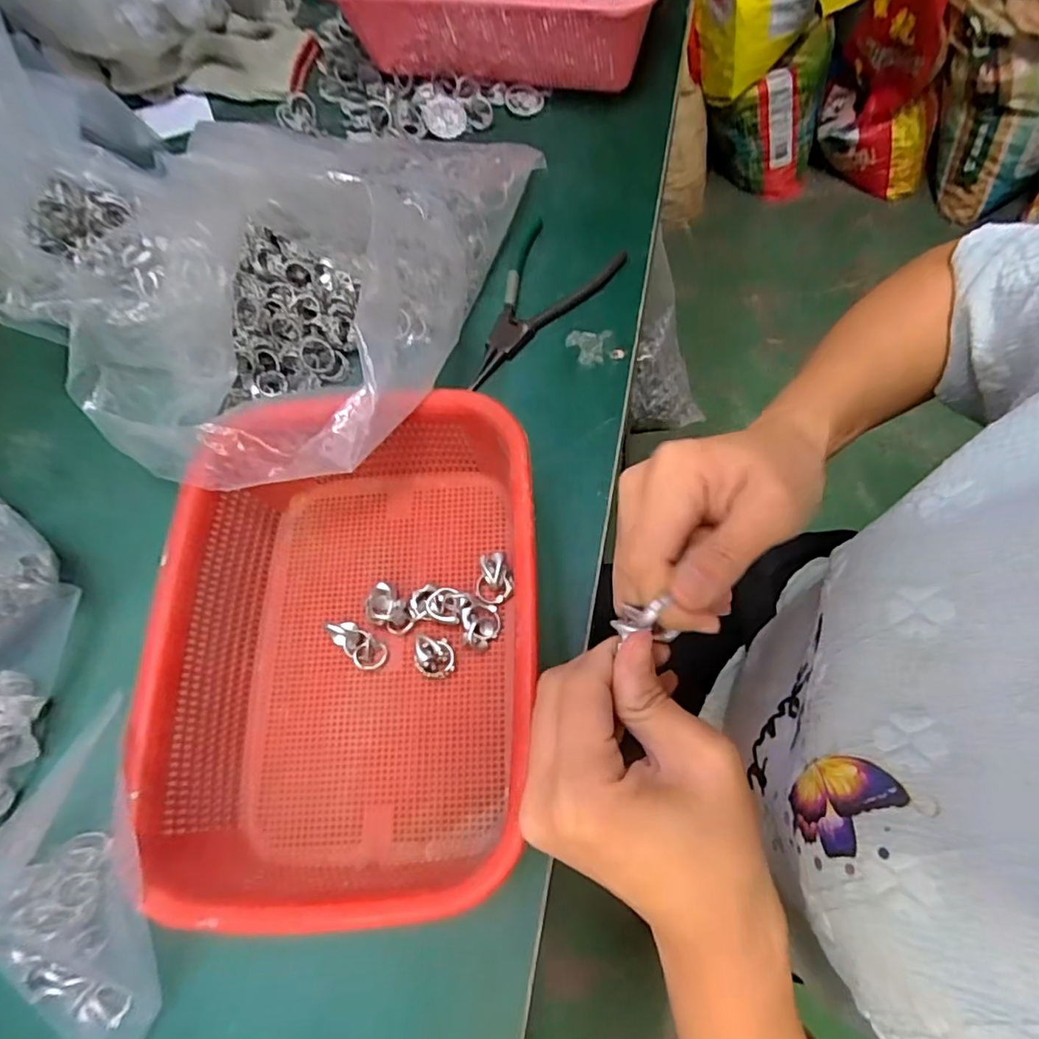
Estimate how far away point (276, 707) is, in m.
0.307
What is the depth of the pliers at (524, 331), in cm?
45.6
